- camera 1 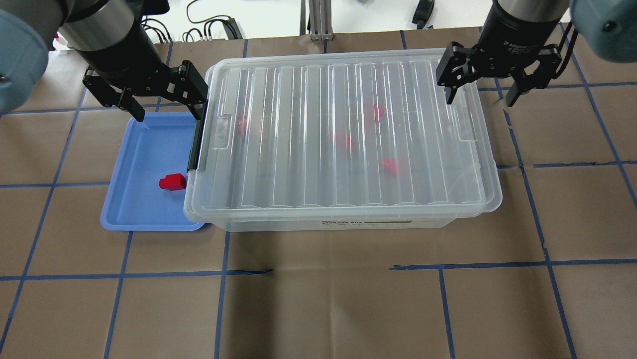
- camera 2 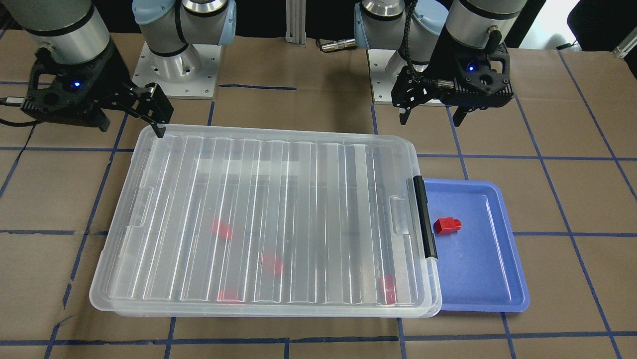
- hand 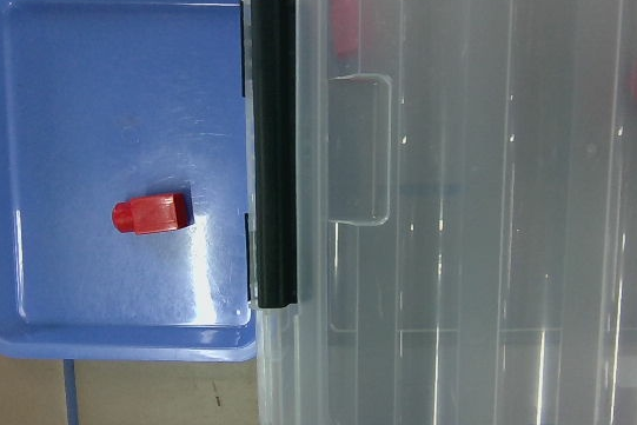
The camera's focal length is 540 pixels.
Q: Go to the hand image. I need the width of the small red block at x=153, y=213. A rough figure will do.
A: approximately 3 centimetres
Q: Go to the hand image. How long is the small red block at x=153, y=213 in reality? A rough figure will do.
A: approximately 6 centimetres
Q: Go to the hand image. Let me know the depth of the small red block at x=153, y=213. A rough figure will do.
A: approximately 46 centimetres
